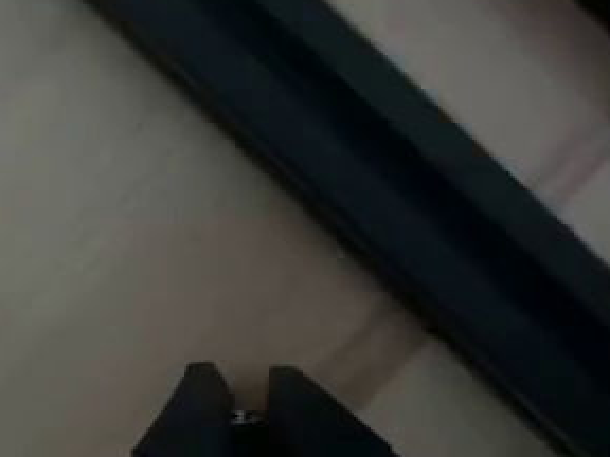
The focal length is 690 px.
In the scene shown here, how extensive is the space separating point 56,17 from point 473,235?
7.3 centimetres

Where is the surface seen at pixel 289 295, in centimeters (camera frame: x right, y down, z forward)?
(-0.3, 1.1, 11.3)

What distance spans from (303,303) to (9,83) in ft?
0.20

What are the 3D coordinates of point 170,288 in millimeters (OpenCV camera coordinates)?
(-22, 10, 110)

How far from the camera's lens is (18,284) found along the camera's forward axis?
0.11 metres

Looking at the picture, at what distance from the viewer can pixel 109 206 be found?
0.359ft

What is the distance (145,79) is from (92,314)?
0.129 ft

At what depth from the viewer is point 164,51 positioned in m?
0.10

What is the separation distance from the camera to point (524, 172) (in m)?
0.11

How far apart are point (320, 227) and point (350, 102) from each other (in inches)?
0.93

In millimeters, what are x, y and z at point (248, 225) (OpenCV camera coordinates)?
(-9, 0, 112)

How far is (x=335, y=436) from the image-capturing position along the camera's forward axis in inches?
3.06

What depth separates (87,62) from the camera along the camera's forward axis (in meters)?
0.11

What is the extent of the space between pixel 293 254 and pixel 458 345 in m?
0.03

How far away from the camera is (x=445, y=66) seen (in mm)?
111

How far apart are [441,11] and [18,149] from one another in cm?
7.0

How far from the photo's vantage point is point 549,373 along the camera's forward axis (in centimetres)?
10.2

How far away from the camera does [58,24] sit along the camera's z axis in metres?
0.11
